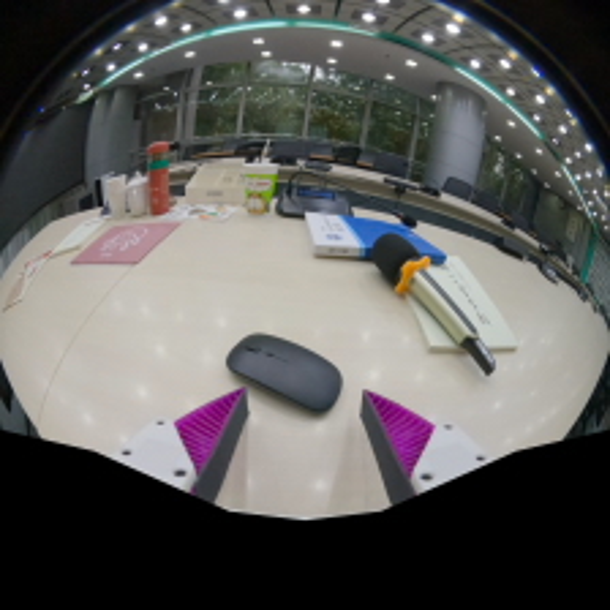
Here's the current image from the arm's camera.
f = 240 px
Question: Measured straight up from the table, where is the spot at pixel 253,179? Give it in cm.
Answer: It's 9.8 centimeters up.

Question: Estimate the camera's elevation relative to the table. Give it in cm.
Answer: The camera is at 19.7 centimeters.

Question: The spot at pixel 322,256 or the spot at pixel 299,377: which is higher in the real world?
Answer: The spot at pixel 299,377 is higher.

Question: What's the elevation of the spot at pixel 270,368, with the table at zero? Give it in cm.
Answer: It's 2.2 centimeters up.

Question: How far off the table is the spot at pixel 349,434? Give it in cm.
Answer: Its height is 0.0 centimeters.

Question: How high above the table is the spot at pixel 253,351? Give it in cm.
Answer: Its height is 2.1 centimeters.

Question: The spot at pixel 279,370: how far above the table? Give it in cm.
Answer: Its height is 2.2 centimeters.

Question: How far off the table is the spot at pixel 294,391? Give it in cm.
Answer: It's 2.0 centimeters up.

